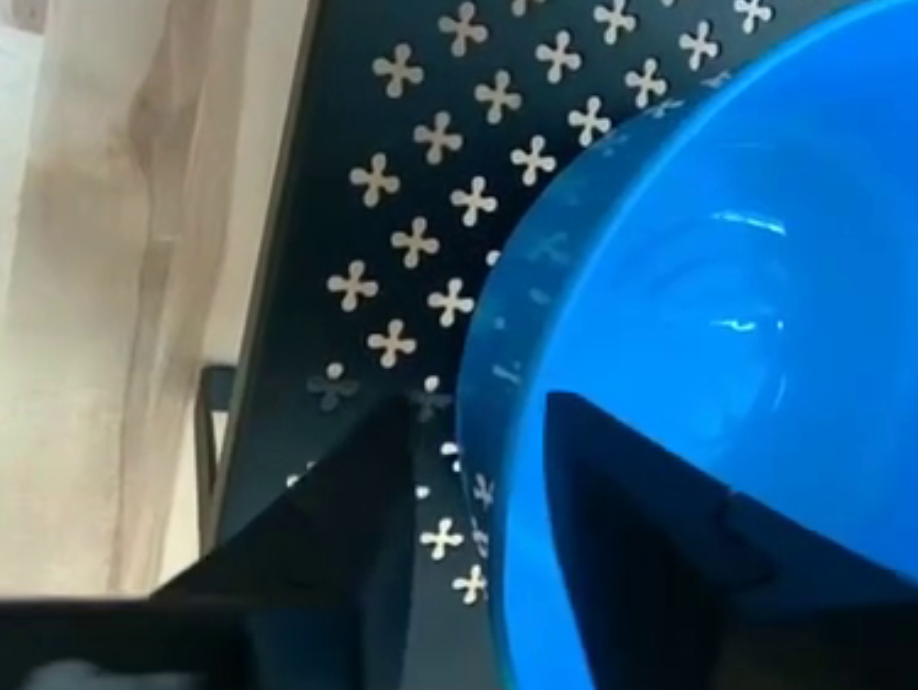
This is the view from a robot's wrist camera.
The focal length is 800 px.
Prompt: Relative to my fingertips, how far to the side is the blue bowl at (852, 271)? Say it as you would aloud.
Response: Seven centimetres to the right.

Prompt: remaining end effector advance to the blue bowl at (852, 271)? Say it as you would aloud.
Response: Four centimetres.

Prompt: From the camera's perspective on the wrist, up or down to point at the blue bowl at (852, 271)?
Response: Up.

